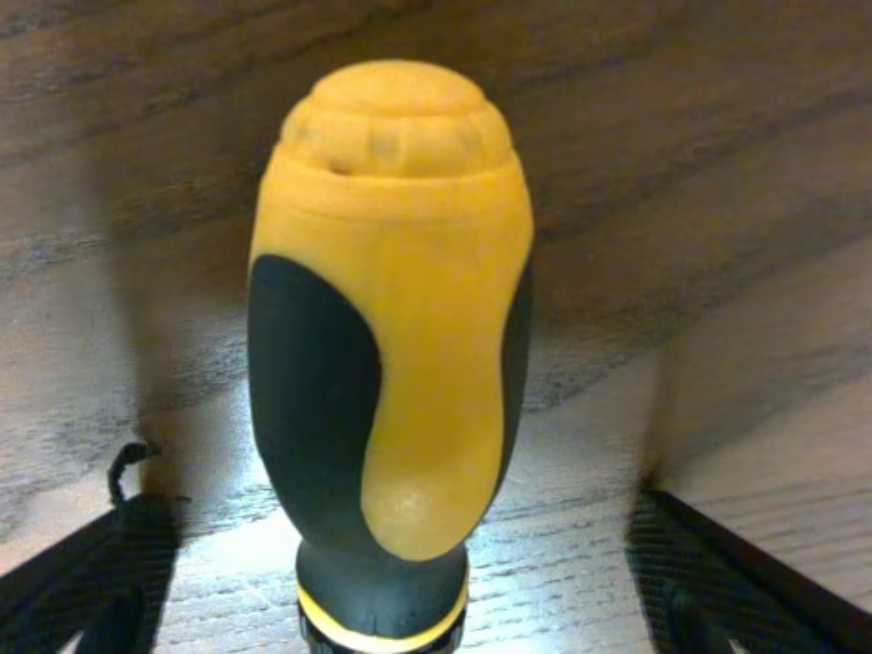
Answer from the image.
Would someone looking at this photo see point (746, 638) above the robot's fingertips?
no
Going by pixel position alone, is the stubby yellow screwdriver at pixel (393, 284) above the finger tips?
yes
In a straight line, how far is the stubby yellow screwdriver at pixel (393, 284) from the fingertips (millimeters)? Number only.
58
